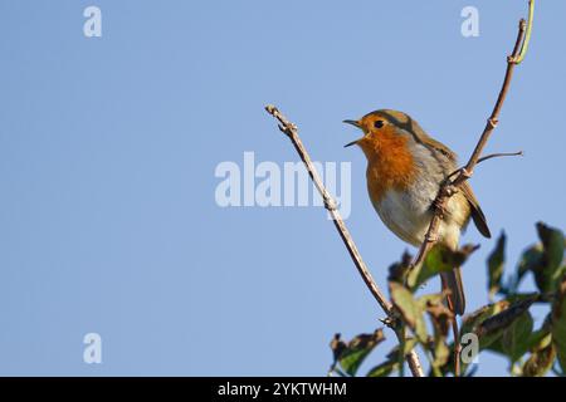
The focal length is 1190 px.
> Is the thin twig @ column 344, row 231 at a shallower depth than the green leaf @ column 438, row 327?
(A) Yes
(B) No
(B) No
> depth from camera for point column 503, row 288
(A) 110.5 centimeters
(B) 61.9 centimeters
(B) 61.9 centimeters
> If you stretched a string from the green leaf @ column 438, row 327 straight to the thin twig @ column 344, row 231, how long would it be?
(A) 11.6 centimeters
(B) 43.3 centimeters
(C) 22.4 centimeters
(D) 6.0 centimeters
(C) 22.4 centimeters
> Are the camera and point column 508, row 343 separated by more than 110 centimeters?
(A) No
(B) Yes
(A) No
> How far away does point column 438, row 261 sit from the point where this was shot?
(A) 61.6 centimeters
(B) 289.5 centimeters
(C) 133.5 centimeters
(A) 61.6 centimeters
